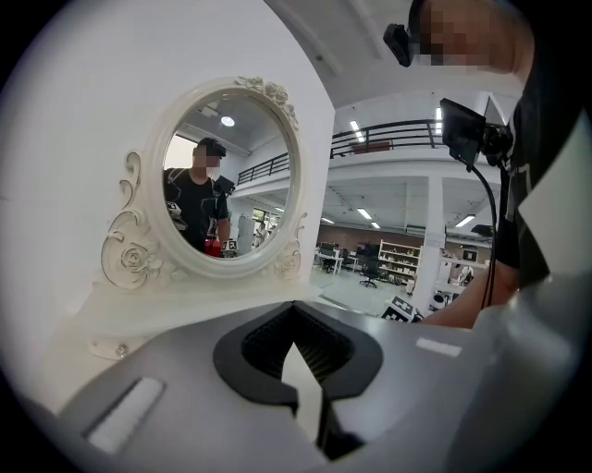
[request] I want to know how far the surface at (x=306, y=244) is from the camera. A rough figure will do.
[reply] About 67 cm.
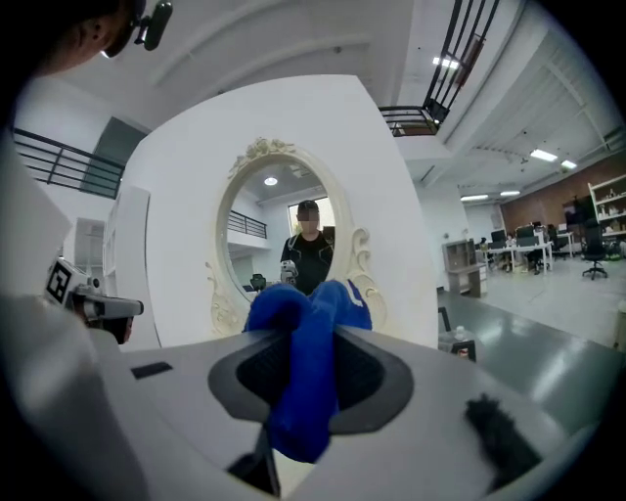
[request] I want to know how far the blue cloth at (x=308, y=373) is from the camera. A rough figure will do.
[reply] About 8 cm.
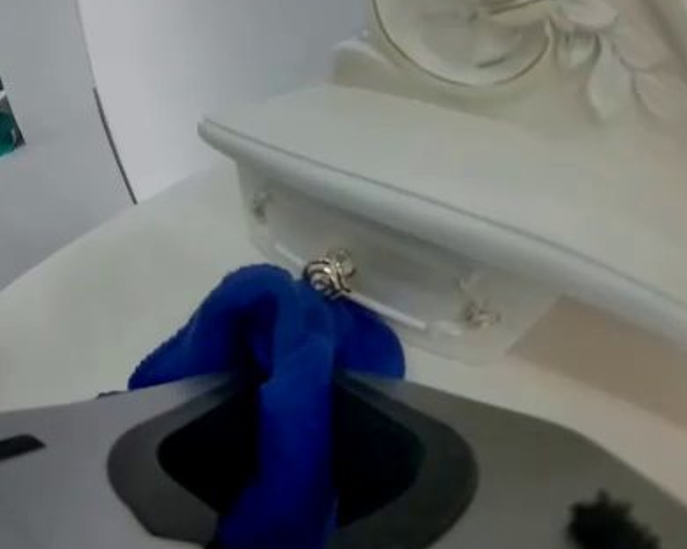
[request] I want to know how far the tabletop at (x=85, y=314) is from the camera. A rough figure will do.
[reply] About 12 cm.
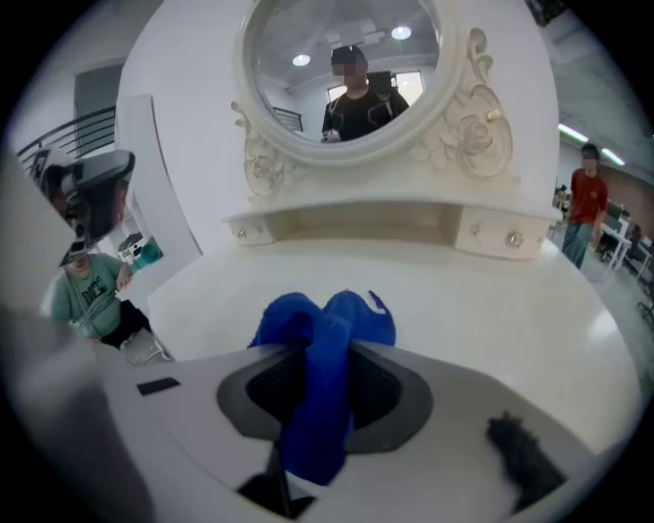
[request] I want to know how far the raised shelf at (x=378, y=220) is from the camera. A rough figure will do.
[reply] About 34 cm.
